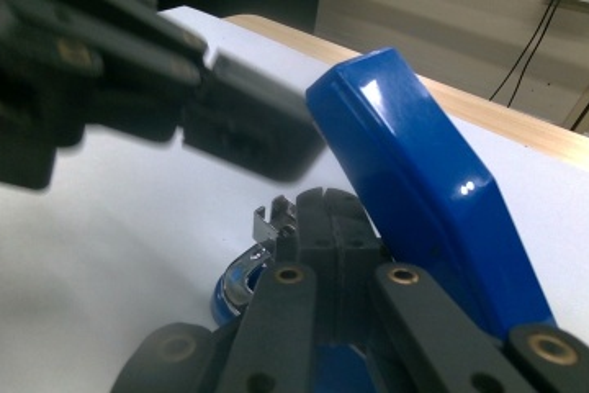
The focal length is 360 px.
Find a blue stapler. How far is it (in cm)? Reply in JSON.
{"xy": [413, 172], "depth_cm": 6.5}
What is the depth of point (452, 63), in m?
1.224
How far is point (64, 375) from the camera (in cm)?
12.0
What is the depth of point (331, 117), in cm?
7.6
